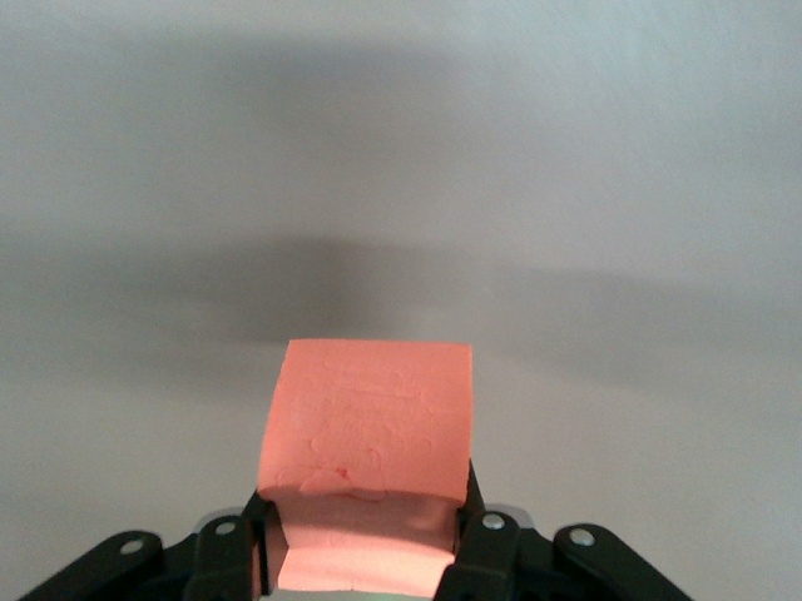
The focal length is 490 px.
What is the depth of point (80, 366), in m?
0.36
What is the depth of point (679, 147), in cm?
25.3
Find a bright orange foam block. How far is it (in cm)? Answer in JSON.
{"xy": [366, 450], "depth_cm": 12.9}
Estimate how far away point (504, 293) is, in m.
0.30
